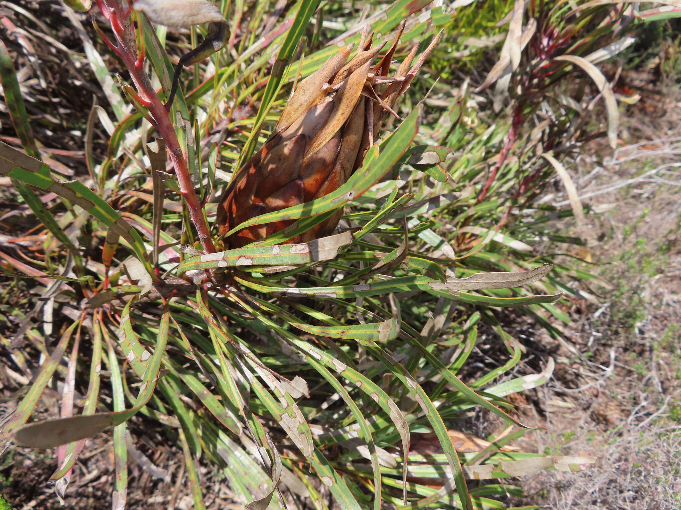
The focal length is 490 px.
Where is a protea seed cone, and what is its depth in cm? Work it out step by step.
Pixel: (317, 141)
Edges: (229, 245), (437, 37)
Size in pixels = √((437 − 229)² + (245 − 37)²) = 294 px
Physical size ≈ 12.0 cm
Distance from the camera = focal length × physical size / size in pixels = 490 × 12.0 / 294 = 20.0 cm
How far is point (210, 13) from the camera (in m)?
0.122
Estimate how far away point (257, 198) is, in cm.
21.4
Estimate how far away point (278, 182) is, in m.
0.205
